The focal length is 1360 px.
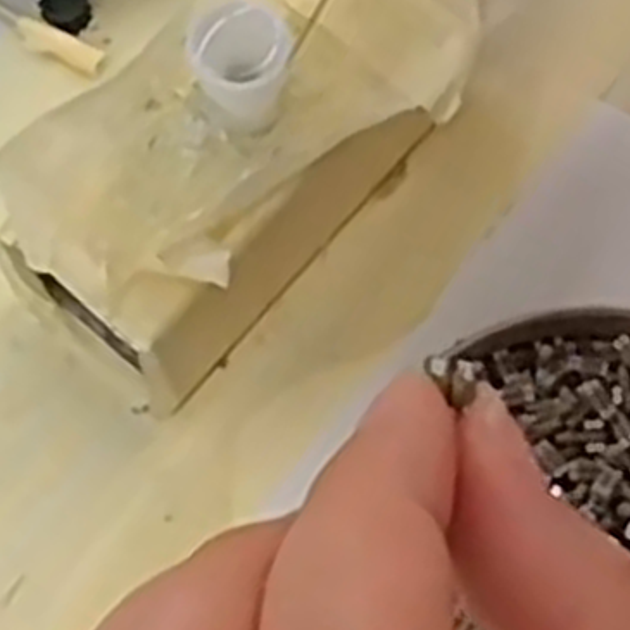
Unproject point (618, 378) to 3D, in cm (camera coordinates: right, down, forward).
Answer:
(4.7, 1.0, 21.1)

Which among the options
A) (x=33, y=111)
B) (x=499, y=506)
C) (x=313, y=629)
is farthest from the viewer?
(x=33, y=111)

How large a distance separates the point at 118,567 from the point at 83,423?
2.4 centimetres

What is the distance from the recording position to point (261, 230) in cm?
19.6

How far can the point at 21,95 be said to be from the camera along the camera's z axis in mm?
237

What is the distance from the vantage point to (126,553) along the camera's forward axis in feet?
0.693

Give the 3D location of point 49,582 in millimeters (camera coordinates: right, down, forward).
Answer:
(-41, 41, 209)

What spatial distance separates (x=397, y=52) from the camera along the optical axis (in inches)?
7.92

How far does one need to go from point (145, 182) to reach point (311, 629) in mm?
94

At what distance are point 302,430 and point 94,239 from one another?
0.160ft

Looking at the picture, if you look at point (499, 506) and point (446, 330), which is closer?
point (499, 506)

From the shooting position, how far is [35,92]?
237mm

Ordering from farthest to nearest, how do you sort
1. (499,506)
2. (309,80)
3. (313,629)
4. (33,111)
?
(33,111) > (309,80) > (499,506) > (313,629)

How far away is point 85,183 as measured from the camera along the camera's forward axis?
0.633 ft

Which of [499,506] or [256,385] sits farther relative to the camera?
[256,385]

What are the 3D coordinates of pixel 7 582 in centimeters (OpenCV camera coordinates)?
(-4.7, 4.1, 20.9)

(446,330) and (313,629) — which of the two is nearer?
(313,629)

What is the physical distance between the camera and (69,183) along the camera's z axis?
0.627ft

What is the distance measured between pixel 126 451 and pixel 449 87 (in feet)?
0.250

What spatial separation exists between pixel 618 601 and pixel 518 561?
1.1 cm

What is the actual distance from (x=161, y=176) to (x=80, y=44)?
5.4 centimetres

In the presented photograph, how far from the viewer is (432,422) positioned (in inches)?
5.52

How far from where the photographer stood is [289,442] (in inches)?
8.47
